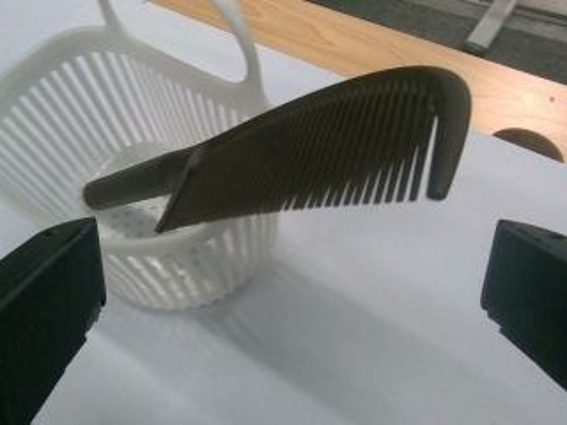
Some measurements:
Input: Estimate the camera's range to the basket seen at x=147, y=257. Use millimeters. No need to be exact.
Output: 135 mm
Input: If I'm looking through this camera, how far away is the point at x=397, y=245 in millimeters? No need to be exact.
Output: 226 mm
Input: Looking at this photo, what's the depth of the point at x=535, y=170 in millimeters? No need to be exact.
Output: 249 mm
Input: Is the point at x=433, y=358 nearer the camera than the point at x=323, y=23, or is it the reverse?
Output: the point at x=433, y=358
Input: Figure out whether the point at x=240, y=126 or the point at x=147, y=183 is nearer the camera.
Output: the point at x=240, y=126
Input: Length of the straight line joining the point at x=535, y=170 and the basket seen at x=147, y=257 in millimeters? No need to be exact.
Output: 238 mm
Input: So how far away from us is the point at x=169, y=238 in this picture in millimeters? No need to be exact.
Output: 128 mm
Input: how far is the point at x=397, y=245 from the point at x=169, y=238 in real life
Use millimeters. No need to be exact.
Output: 143 mm
